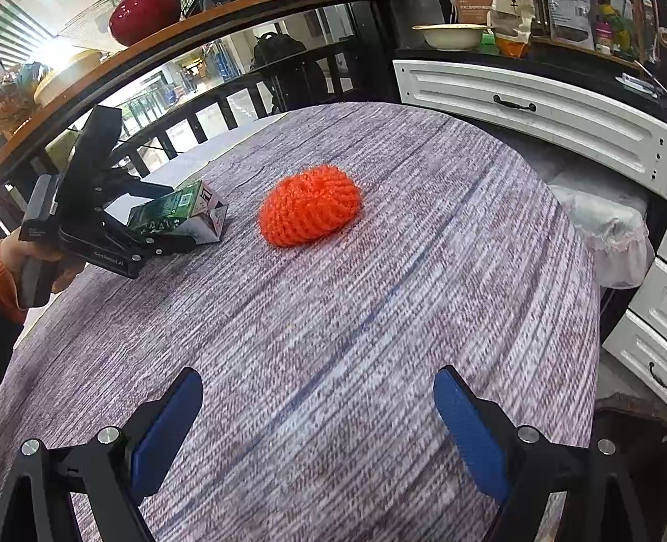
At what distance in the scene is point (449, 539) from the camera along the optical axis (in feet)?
0.29

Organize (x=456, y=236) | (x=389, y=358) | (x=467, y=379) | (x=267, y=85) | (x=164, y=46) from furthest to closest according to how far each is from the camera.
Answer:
(x=267, y=85) → (x=164, y=46) → (x=456, y=236) → (x=389, y=358) → (x=467, y=379)

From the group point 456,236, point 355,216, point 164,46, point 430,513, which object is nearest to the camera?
point 430,513

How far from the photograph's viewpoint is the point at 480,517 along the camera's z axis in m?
0.09

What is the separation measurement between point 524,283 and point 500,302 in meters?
0.02

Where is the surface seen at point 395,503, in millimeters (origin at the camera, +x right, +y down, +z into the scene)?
(28, 100, 107)

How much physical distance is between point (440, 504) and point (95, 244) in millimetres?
279

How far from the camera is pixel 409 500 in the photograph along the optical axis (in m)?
0.11

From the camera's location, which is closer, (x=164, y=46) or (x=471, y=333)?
(x=471, y=333)

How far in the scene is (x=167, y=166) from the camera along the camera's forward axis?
1.854 ft

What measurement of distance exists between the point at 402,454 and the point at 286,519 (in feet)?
0.21

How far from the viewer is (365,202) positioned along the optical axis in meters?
0.27

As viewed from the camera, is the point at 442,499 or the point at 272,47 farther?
the point at 272,47

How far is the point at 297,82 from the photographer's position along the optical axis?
124.8 cm

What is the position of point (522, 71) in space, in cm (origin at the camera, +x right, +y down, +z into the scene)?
(41.3, -43.8, 48.7)

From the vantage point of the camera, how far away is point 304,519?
0.11 metres

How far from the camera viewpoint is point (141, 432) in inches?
2.59

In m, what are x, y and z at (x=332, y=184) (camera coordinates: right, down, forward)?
(0.000, -0.065, 0.232)

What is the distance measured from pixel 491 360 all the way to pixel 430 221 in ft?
0.39

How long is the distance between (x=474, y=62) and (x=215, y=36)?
2.541 feet

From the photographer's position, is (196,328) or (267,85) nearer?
(196,328)

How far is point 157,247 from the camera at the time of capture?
241 mm

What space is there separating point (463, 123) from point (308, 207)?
0.25 meters
